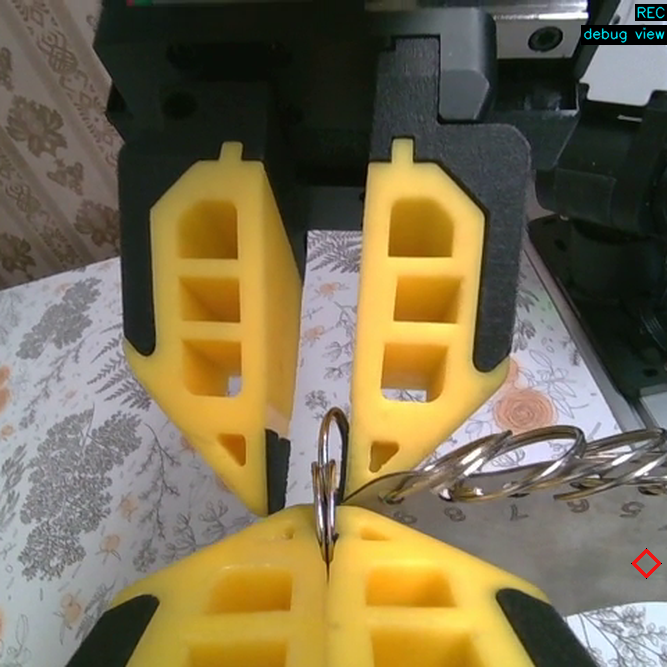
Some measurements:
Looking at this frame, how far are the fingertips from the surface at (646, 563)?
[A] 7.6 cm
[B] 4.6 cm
[A] 7.6 cm
